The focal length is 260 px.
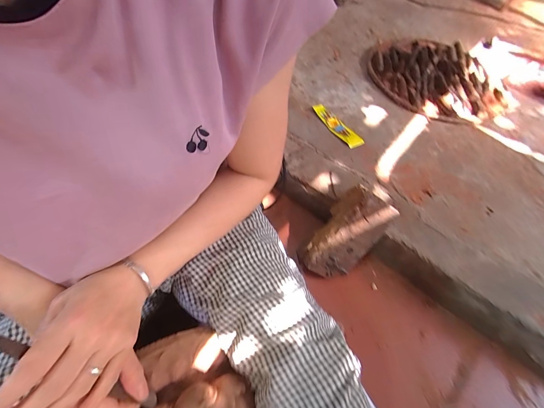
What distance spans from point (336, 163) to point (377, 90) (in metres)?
0.416

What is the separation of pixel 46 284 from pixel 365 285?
57.1 centimetres

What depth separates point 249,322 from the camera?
0.341 meters

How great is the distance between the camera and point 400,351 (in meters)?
0.533

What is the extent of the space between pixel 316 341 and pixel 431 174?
598 mm

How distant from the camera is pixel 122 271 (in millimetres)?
275

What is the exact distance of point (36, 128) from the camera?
159mm

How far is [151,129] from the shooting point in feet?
0.593

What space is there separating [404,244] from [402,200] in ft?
0.385

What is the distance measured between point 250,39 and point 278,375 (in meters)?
0.350

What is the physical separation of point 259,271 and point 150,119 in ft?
0.873

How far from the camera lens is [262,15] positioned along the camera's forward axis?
0.167 m

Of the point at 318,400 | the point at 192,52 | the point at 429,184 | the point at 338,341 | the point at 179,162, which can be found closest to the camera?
the point at 192,52

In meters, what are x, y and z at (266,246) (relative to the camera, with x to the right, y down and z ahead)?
(-0.009, 0.068, 0.414)

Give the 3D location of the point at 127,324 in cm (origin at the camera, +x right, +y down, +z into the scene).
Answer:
(-14.3, 11.9, 25.5)

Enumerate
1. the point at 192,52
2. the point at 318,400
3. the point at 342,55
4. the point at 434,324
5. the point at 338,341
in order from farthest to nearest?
the point at 342,55 > the point at 434,324 > the point at 338,341 > the point at 318,400 > the point at 192,52

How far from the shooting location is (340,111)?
0.818m

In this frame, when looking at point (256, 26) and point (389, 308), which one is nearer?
point (256, 26)

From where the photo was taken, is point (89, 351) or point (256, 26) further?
point (89, 351)

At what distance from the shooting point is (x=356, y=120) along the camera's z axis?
810 mm

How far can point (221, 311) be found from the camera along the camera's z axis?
13.73 inches

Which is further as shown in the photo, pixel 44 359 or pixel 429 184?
pixel 429 184

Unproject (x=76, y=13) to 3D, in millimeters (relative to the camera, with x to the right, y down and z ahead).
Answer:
(-105, -102, 138)
